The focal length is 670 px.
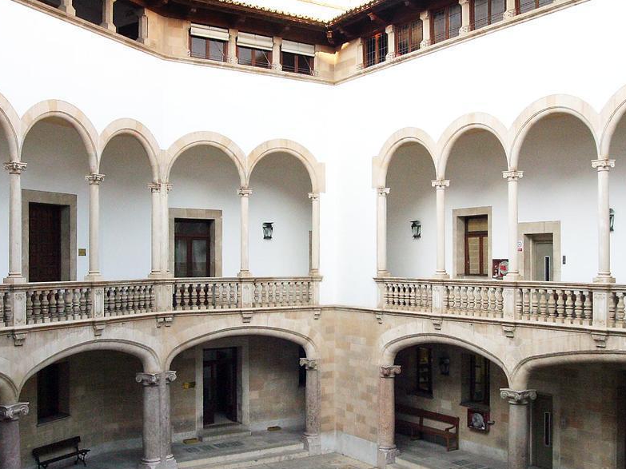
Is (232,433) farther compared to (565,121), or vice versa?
(232,433)

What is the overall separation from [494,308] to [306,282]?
209 inches

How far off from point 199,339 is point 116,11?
798cm

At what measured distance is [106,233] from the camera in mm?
16502

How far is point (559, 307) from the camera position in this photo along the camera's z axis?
40.3 feet

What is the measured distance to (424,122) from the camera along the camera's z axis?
15382mm

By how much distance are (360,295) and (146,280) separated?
17.4 ft

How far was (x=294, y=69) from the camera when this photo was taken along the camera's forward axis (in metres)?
17.5

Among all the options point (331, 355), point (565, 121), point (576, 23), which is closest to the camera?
point (576, 23)

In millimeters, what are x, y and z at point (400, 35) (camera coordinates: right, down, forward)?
(2117, -4786, 16267)

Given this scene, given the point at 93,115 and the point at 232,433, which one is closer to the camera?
the point at 93,115

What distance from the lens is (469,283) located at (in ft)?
46.2

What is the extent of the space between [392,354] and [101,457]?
7.53 meters

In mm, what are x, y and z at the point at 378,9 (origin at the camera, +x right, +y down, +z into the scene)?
(1551, -5308, 15995)

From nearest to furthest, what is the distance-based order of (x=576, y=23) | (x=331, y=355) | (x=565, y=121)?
(x=576, y=23)
(x=565, y=121)
(x=331, y=355)

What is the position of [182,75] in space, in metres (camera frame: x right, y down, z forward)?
(-3.04, -3.71, 15.77)

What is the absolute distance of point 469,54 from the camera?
1438 centimetres

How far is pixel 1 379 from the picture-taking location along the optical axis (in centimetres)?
1156

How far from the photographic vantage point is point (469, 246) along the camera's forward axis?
17079mm

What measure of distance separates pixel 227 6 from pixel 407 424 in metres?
11.5

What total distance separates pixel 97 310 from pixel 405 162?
9.02m

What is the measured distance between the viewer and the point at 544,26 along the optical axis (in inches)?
511

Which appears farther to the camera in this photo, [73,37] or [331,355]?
[331,355]
